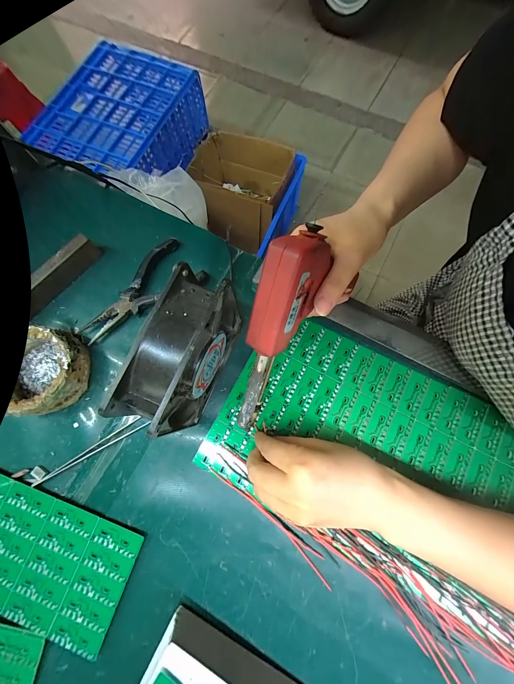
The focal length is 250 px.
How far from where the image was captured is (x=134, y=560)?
24.0 cm

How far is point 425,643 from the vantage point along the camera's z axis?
21.0cm

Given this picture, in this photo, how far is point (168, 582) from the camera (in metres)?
0.240

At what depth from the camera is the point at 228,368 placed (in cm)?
28.2

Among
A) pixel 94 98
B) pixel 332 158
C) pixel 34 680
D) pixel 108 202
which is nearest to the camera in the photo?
pixel 34 680

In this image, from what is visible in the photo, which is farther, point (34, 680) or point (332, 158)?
point (332, 158)

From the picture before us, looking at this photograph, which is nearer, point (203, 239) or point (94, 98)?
point (203, 239)

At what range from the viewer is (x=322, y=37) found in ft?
4.435

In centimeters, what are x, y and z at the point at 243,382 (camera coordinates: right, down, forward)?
(-1.5, 4.4, 27.5)

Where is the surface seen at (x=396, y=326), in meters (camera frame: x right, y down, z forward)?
(0.153, -0.017, 0.279)

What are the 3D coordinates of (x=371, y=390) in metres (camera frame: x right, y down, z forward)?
(0.122, 0.051, 0.270)

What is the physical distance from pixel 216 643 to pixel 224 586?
1.38 inches

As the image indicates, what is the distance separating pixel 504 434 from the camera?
0.833 ft

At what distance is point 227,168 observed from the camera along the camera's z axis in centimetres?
107.2

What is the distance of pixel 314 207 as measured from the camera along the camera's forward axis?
1186mm

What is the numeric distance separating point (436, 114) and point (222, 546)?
48.3 centimetres

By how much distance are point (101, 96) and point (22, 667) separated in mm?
1224

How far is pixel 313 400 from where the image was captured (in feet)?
0.886

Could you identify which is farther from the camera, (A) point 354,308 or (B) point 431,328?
(B) point 431,328

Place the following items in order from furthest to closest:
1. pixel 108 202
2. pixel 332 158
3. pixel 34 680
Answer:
pixel 332 158, pixel 108 202, pixel 34 680

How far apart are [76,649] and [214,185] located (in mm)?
1025

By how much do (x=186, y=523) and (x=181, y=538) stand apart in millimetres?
14

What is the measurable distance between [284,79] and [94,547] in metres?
1.929
